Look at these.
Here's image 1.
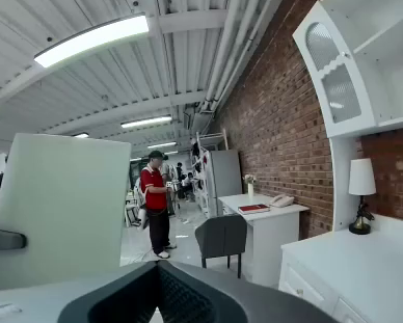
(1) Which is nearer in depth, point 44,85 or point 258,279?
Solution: Point 258,279
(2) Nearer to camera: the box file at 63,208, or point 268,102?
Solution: The box file at 63,208
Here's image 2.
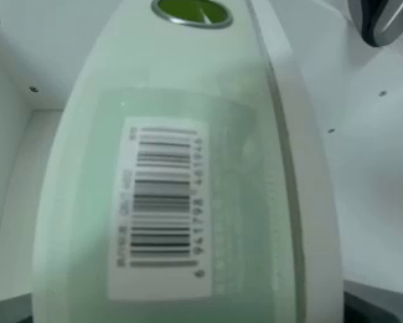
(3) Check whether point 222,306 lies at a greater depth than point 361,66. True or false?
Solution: False
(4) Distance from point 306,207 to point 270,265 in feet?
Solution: 0.1 ft
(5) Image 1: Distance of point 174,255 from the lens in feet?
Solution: 6.7 ft
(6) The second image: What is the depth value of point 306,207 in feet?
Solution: 0.2 ft
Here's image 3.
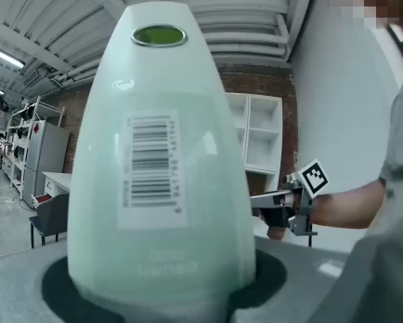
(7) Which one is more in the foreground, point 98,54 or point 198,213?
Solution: Point 198,213
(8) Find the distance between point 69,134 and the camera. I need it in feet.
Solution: 5.8 ft
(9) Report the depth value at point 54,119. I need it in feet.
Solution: 6.6 ft
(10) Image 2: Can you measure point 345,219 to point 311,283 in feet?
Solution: 1.1 ft
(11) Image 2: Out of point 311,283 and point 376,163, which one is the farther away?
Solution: Point 376,163
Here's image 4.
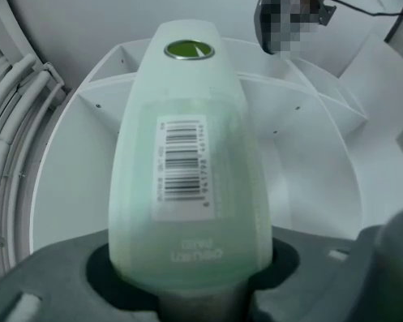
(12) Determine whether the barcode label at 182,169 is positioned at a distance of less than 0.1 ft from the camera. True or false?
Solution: False
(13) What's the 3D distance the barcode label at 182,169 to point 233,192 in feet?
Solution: 0.1 ft
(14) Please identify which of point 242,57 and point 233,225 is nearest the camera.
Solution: Point 233,225
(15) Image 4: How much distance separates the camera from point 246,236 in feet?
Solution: 0.2 ft
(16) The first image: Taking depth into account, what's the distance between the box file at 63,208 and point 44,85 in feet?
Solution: 9.5 ft
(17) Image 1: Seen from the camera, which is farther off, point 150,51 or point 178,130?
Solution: Point 178,130
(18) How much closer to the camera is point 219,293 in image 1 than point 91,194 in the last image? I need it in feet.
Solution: 0.6 ft
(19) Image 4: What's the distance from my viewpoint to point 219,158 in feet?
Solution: 0.3 ft
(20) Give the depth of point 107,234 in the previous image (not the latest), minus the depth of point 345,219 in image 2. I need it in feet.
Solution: -0.8 ft
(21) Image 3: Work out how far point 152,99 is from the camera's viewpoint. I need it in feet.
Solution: 0.3 ft
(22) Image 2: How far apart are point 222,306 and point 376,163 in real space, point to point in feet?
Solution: 1.2 ft
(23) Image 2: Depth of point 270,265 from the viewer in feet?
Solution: 0.2 ft
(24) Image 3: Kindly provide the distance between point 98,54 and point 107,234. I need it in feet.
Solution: 9.9 ft
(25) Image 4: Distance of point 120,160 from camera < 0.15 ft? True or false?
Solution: False
